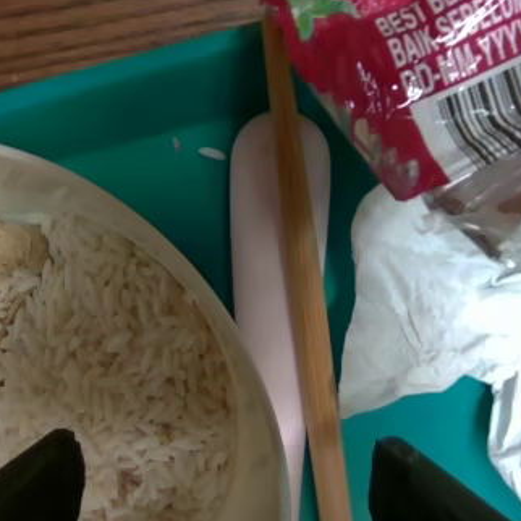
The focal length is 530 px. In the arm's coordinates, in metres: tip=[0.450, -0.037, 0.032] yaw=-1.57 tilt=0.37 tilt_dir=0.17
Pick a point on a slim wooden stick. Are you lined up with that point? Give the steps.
Slim wooden stick: at (308, 303)
Spot straight below the gripper: (229, 421)
Error right in the picture ~ 0.016 m
Error up in the picture ~ 0.026 m
Picture right, in the arm's axes = (cos(yaw), sin(yaw)) = (cos(-1.57), sin(-1.57)) = (0.001, -1.000)
Picture up, in the arm's axes = (-sin(yaw), cos(yaw)) = (1.000, 0.001)
Move = error right * picture right + error up * picture up = 0.016 * (0.001, -1.000) + 0.026 * (1.000, 0.001) = (0.026, -0.016) m
Target = tip + move = (0.450, -0.037) + (0.026, -0.016) = (0.476, -0.053) m
Length of the move = sqrt(0.026**2 + (-0.016)**2) = 0.031 m
Lined up (within 0.02 m)? 0.031 >= 0.02, so no
